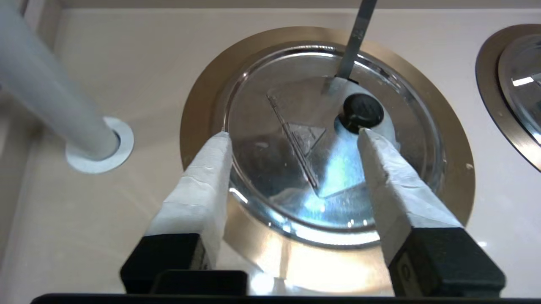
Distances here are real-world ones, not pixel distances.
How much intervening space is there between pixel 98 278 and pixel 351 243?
0.21 m

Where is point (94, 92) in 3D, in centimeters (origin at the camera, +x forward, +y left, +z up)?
(28.8, 18.6, 6.7)

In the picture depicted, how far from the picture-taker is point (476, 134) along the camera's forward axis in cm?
32.0

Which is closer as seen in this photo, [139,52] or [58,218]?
[58,218]

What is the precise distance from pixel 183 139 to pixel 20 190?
14.2cm

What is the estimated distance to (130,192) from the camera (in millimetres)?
243

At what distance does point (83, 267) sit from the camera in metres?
0.21

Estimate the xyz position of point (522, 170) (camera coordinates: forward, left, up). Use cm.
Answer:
(30.0, -27.6, -1.6)

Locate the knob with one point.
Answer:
[363,111]

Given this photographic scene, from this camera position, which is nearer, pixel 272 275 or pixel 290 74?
pixel 272 275

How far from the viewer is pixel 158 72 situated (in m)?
0.31

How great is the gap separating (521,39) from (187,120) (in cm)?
48.5

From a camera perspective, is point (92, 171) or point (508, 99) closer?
point (92, 171)

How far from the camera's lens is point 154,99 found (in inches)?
11.55

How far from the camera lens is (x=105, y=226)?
0.748 feet

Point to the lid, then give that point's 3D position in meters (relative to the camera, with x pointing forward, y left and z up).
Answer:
[271,168], at (0.269, 0.000, -0.013)

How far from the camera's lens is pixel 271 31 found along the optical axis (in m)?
0.36

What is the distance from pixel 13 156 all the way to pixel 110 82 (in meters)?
0.11

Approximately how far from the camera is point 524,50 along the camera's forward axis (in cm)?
38.6
